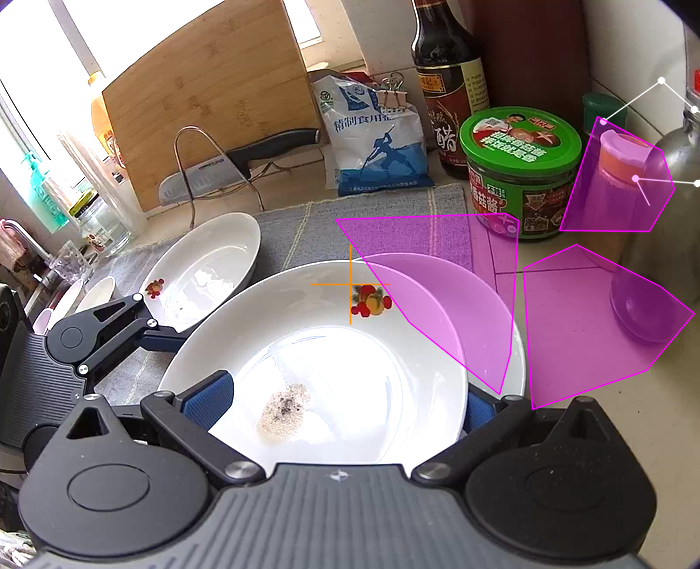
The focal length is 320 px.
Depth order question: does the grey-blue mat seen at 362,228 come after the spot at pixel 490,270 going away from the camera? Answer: yes
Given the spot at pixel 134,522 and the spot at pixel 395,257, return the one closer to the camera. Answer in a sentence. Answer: The spot at pixel 134,522 is closest.
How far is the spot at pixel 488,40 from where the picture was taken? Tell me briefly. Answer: Around 7.9 inches.
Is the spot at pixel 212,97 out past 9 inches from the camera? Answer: yes
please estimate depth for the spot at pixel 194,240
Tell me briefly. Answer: 15.4 inches.
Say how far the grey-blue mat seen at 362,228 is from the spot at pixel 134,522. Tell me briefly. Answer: About 12.0 inches apart.
